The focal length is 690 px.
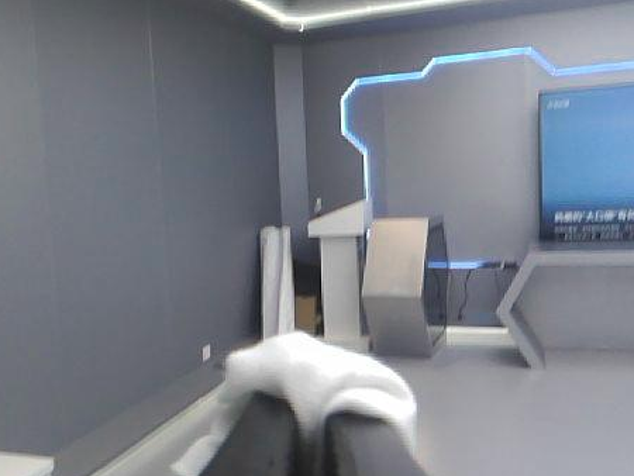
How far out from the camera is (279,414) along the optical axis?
10.0 cm

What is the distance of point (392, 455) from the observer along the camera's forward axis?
0.090m

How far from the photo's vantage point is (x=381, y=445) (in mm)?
92

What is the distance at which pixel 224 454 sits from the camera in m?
0.089

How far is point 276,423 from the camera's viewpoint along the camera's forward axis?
9.7 cm

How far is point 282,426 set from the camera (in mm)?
97

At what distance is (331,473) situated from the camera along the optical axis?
0.288ft

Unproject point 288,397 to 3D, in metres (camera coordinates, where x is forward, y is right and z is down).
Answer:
(0.106, -0.004, 0.024)

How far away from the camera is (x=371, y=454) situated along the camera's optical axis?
89 millimetres
